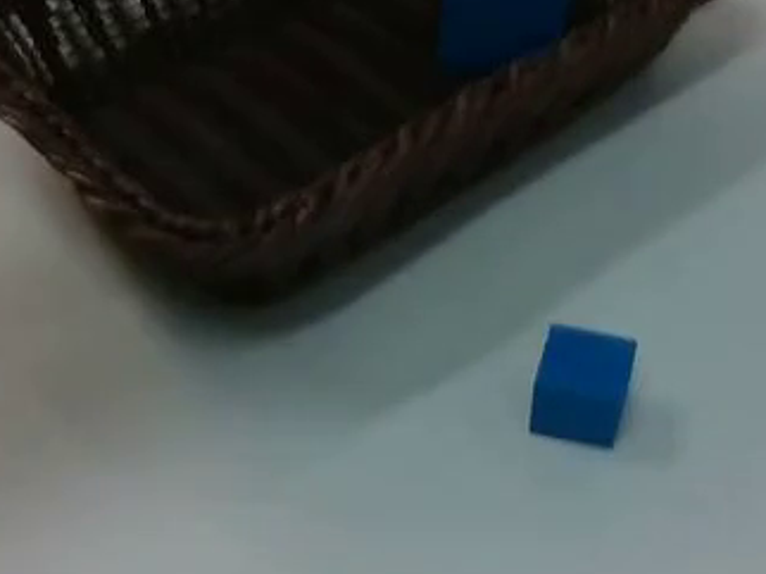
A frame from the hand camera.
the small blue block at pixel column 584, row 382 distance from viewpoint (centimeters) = 46.1
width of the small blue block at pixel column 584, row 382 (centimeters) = 2.9
